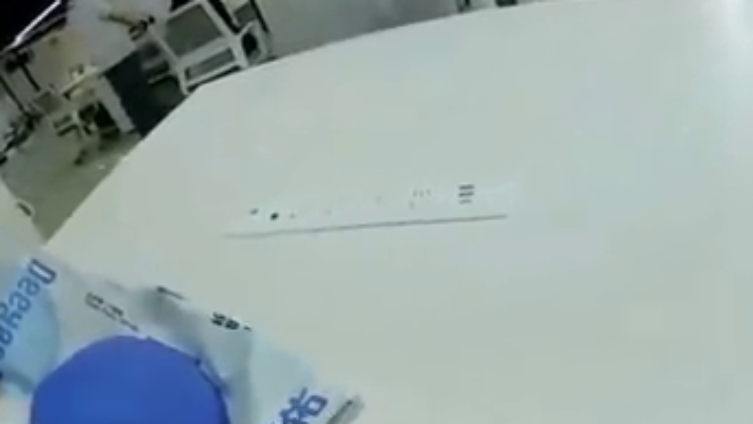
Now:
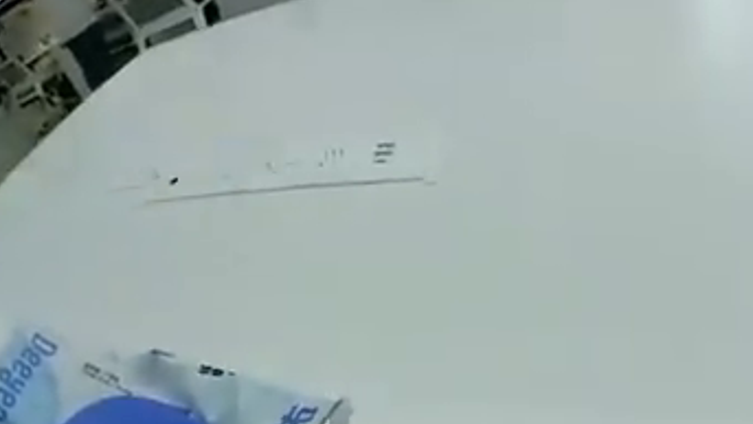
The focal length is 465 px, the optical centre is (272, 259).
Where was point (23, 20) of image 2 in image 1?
[53, 48]
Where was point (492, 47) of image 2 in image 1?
[544, 94]
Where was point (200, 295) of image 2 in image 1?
[323, 318]
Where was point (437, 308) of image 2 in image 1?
[525, 322]
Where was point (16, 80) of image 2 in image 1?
[52, 108]
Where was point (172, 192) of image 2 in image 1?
[273, 227]
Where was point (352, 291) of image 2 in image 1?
[456, 311]
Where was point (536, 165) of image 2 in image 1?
[590, 205]
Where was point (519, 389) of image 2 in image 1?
[590, 379]
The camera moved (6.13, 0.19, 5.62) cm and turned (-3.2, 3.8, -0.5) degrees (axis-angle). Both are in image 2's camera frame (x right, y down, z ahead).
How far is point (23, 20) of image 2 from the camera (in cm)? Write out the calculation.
In image 1: (53, 48)
Lens distortion: too large to triangulate
Depth: about 406.9 cm
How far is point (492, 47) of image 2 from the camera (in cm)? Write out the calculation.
In image 1: (544, 94)
Lens distortion: too large to triangulate
Depth: about 38.7 cm
